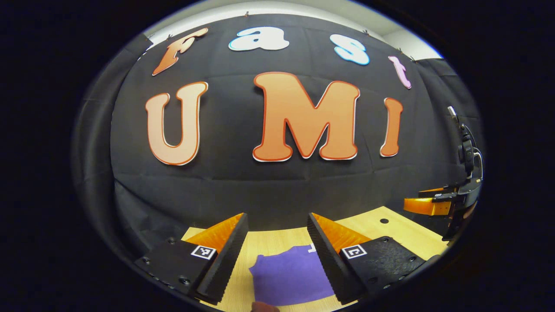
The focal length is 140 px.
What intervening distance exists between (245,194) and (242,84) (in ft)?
1.384

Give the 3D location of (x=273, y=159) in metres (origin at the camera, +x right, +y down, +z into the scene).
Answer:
(-0.013, 0.000, 0.437)

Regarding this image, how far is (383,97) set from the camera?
46.6 centimetres

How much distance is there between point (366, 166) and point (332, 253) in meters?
0.585

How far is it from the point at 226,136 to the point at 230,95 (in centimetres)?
15.0

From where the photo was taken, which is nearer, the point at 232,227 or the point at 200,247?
the point at 200,247

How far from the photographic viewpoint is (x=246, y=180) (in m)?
0.451

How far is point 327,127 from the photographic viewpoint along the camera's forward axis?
0.436 meters

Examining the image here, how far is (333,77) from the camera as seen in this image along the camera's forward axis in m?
0.404

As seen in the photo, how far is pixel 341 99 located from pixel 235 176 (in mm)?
482

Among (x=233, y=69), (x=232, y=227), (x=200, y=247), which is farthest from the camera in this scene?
(x=233, y=69)

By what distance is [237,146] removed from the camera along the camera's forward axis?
0.417 meters

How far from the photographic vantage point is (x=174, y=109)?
14.42 inches

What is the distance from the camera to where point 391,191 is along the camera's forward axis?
621 millimetres

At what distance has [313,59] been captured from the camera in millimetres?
375

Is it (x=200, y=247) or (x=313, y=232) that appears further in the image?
(x=313, y=232)

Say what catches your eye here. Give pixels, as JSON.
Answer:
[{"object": "purple garment", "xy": [288, 275]}, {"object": "pale wood worktop", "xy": [390, 232]}]

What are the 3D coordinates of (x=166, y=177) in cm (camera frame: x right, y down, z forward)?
(-44.6, 8.3, 42.4)
